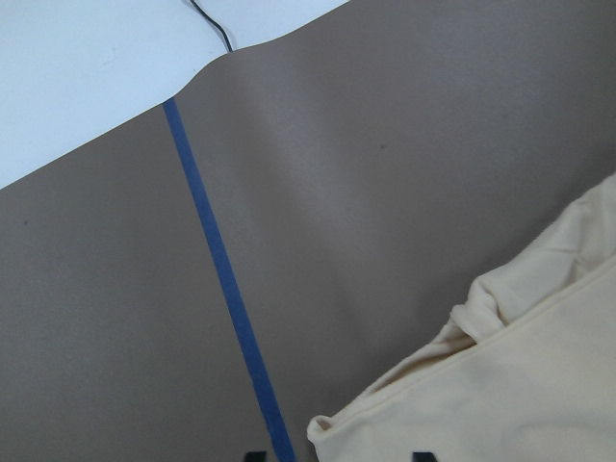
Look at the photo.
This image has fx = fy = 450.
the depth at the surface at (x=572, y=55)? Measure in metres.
~0.261 m.
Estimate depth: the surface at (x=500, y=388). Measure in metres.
~0.215 m.
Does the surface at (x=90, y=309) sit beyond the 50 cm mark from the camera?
No.
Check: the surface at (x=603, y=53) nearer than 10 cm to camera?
No.
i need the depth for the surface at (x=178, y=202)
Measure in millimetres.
~302 mm.
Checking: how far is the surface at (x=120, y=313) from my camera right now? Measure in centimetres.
~28.7 cm.
